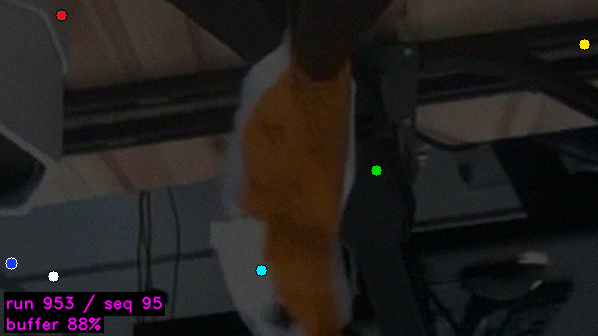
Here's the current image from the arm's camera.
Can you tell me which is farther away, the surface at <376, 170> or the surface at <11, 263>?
The surface at <11, 263> is the more distant one.
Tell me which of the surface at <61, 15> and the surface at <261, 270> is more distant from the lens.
The surface at <61, 15> sits farther back.
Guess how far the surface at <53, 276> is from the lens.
I'd say 2.933 m.
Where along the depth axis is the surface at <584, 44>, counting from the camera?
It's about 0.623 m away.
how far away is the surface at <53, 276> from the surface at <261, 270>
Close to 3.029 m.
